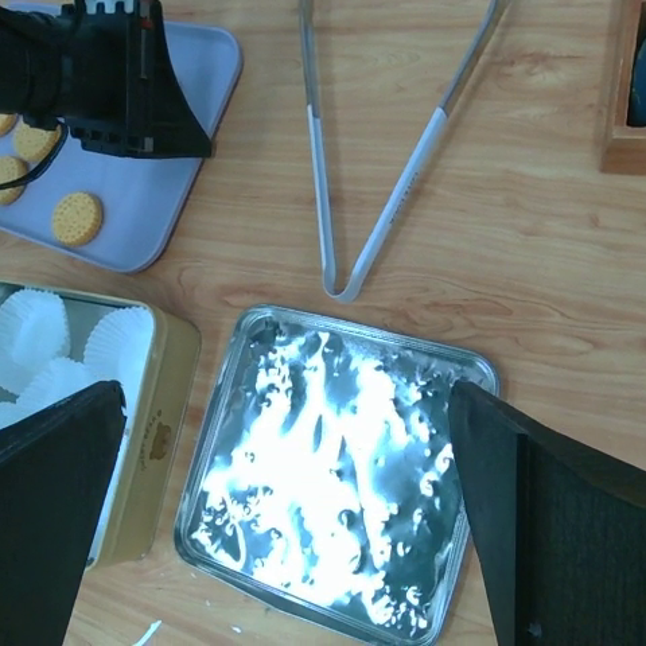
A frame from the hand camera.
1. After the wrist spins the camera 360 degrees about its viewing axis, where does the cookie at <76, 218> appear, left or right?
left
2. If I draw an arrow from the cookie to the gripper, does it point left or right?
right
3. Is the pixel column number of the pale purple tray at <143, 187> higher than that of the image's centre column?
no
